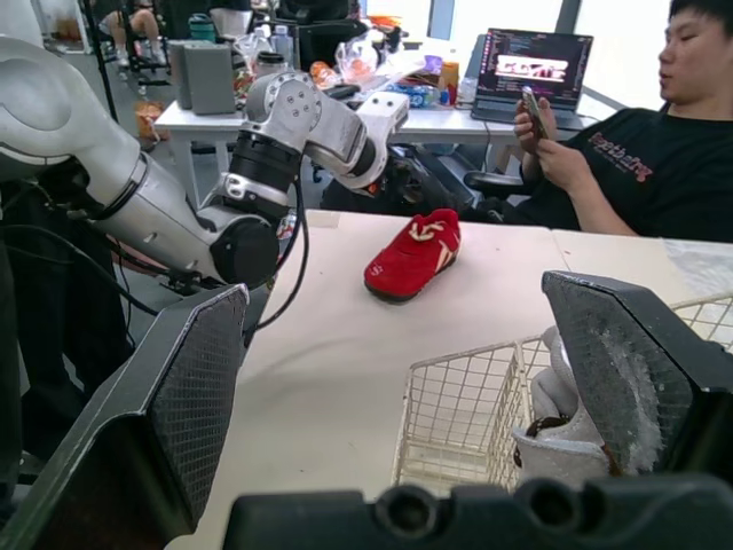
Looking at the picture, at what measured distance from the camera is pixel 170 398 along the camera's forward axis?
6.4cm

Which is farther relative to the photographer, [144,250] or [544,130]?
[544,130]

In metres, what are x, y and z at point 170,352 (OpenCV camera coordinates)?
(-0.029, 0.012, 0.067)

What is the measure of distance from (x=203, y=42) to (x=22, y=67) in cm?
103.4

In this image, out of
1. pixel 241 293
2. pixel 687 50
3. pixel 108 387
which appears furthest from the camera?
pixel 687 50

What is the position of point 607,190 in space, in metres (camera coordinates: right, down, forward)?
(0.497, -0.172, 0.913)

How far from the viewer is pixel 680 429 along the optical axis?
6.0cm

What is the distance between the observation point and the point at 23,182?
0.264m

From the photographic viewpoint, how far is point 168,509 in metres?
0.066

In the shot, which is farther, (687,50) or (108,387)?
(687,50)

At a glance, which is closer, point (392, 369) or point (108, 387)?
point (108, 387)

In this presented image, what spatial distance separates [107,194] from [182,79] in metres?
0.987

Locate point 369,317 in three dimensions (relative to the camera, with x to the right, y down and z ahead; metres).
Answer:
(0.004, 0.049, 0.506)

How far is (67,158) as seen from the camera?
10.58 inches

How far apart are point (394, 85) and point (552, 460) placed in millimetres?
1357

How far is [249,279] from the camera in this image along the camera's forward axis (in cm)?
36.8

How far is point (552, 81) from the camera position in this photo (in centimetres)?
137.1

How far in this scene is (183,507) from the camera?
0.222ft

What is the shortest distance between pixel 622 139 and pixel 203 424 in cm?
108.3

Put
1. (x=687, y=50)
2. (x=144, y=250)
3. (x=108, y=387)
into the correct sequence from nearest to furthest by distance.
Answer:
(x=108, y=387) → (x=144, y=250) → (x=687, y=50)

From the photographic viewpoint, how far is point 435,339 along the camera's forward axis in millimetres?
487

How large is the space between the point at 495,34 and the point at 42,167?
1.356 m

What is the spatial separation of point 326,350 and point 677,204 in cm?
73.7
